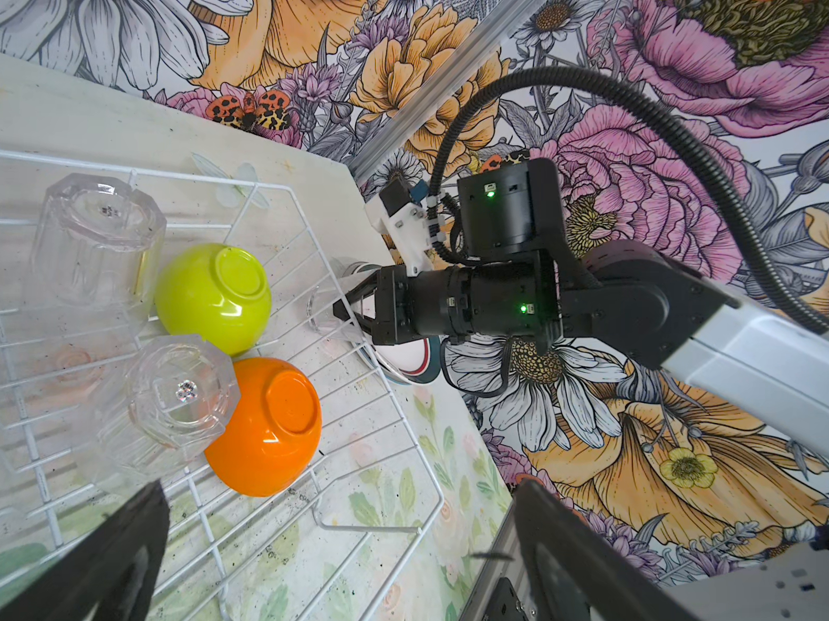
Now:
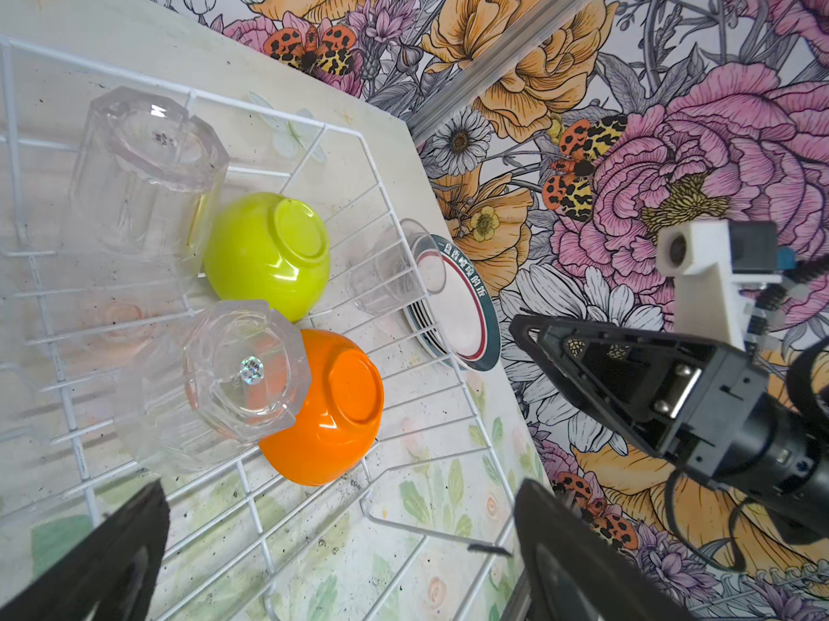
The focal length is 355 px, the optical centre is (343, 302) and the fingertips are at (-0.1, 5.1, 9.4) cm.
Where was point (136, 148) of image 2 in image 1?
[85, 222]
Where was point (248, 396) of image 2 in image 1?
[184, 412]
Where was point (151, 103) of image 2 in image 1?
[98, 182]
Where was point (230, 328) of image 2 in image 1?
[167, 358]
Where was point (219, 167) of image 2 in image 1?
[157, 229]
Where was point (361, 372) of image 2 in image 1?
[297, 389]
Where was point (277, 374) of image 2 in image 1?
[209, 393]
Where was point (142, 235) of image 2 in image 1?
[93, 289]
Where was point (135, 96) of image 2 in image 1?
[84, 179]
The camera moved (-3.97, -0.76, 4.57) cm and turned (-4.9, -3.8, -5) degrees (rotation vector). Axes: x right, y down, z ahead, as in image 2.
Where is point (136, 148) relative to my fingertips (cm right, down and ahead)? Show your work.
In image 1: (85, 222)
Lens distortion: small, but non-square pixels can throw off triangulation
Estimated depth: about 17.5 cm
Right of the camera: about -10.2 cm
Down from the camera: about -7.1 cm
From the fingertips = (right, down, depth) - fingertips = (-10.2, -7.1, 17.5) - (-0.1, 5.1, 9.4) = (-10.1, -12.2, 8.1) cm
Between the fingers? no
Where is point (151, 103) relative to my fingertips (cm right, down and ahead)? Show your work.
In image 1: (98, 182)
Lens distortion: small, but non-square pixels can throw off triangulation
Estimated depth: about 19.1 cm
Right of the camera: about -10.4 cm
Down from the camera: about -10.0 cm
From the fingertips = (right, down, depth) - fingertips = (-10.4, -10.0, 19.1) - (-0.1, 5.1, 9.4) = (-10.3, -15.1, 9.7) cm
Between the fingers? no
